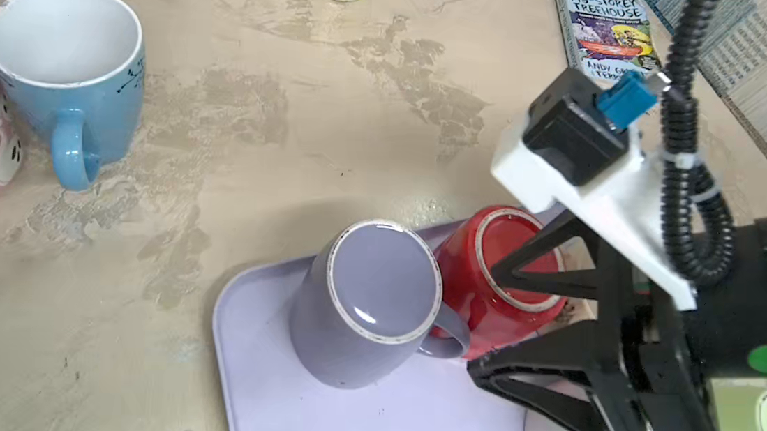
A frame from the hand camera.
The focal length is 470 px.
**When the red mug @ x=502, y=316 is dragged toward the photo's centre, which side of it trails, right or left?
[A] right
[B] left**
A

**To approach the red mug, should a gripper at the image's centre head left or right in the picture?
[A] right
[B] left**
A

